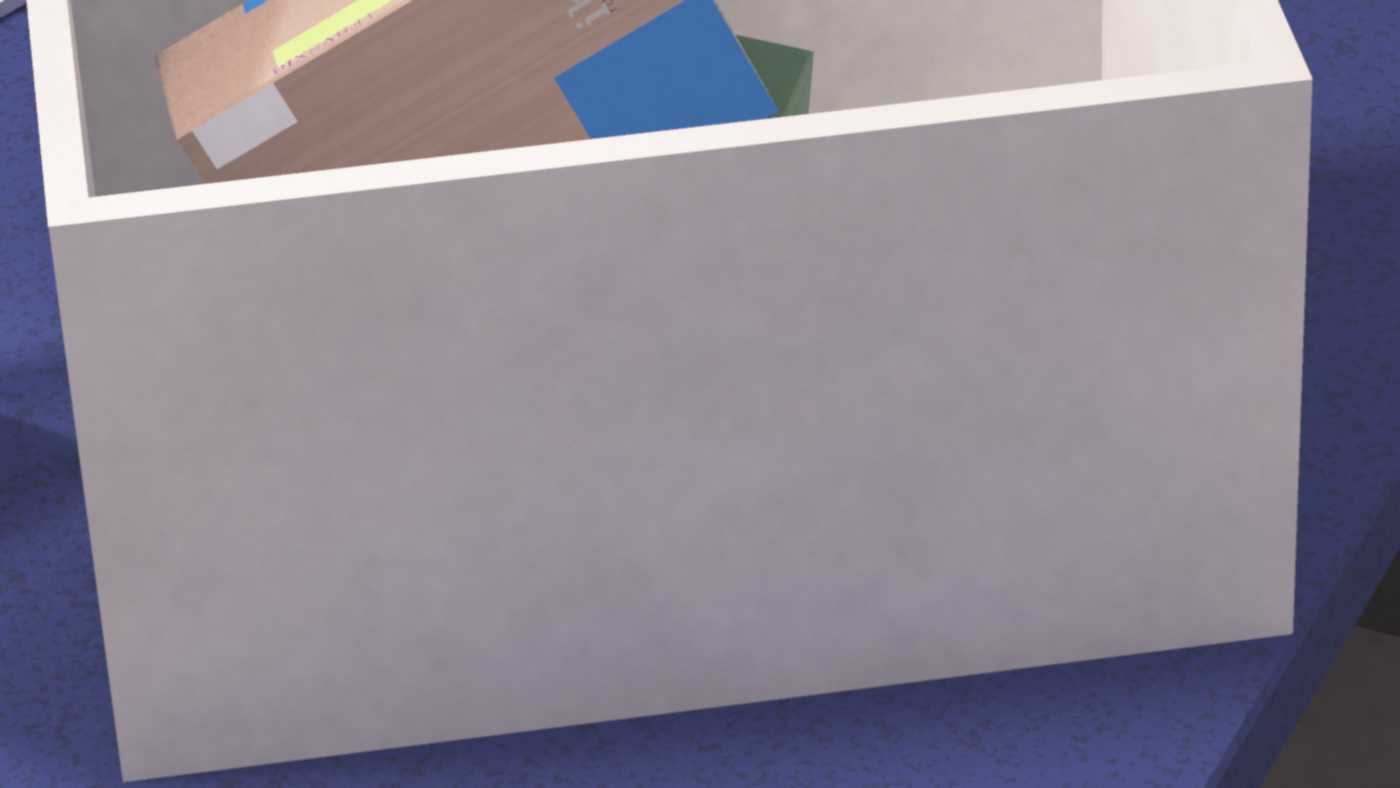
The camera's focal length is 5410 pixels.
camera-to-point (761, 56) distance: 1.4 m
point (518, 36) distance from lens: 1.3 m
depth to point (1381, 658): 2.3 m
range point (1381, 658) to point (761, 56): 1.0 m
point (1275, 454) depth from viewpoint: 1.4 m
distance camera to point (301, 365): 1.3 m
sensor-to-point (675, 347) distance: 1.3 m
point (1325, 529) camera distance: 1.4 m
